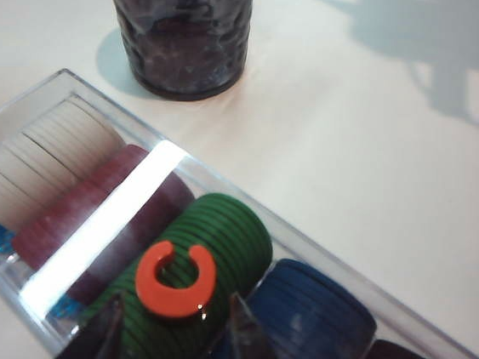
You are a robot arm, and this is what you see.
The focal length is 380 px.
### I need the distance between the fingertips and the mug located at x=180, y=19. Use a full sentence.
The straight-line distance between the gripper tips and the mug located at x=180, y=19 is 132 mm.

